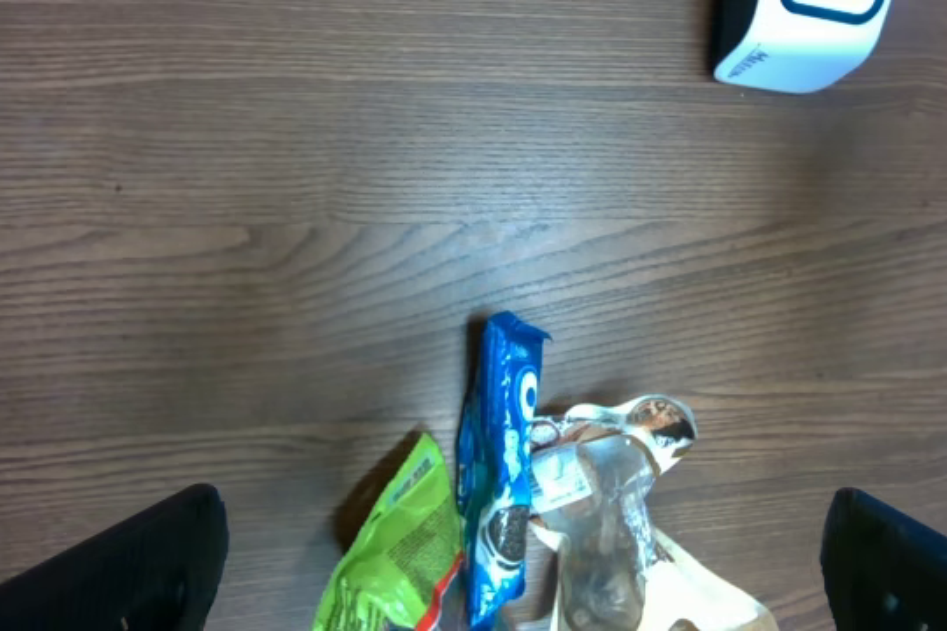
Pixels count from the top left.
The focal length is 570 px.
- Say how the jaws should travel, in their own frame, to arrive at the green packet at (x=393, y=581). I need it in inches. Return JSON. Positive means right and up and forward.
- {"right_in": -2.6, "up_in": -7.4, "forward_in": 5.5}
- How distant is the blue packet at (x=493, y=446) from the gripper fingertips in inches? Return JSON.
- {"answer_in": 9.6}
